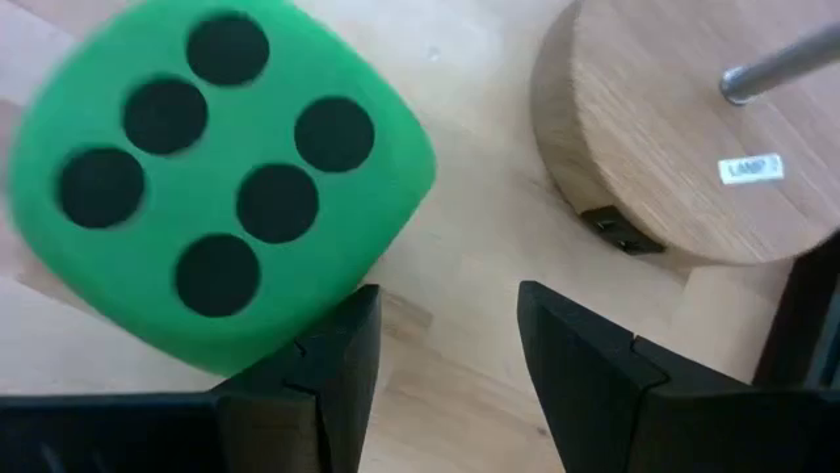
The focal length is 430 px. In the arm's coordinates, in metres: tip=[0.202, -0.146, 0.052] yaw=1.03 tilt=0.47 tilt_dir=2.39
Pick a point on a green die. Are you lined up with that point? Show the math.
Green die: at (223, 175)
Going straight down, the gripper lands at: (426, 297)
Gap right in the picture ≈ -0.053 m
Gap up in the picture ≈ 0.029 m
Picture right, in the arm's axes = (cos(yaw), sin(yaw)) = (cos(1.03), sin(1.03)) = (0.515, 0.857)
Picture up, in the arm's axes = (-sin(yaw), cos(yaw)) = (-0.857, 0.515)
Move = gap right * picture right + gap up * picture up = -0.053 * (0.515, 0.857) + 0.029 * (-0.857, 0.515) = (-0.052, -0.030) m
Goal = tip + move = (0.202, -0.146) + (-0.052, -0.030) = (0.150, -0.176) m
Distance to move = sqrt((-0.052)^2 + (-0.030)^2) = 0.060 m
Lined up (within 0.02 m)? 0.060 >= 0.02, so no
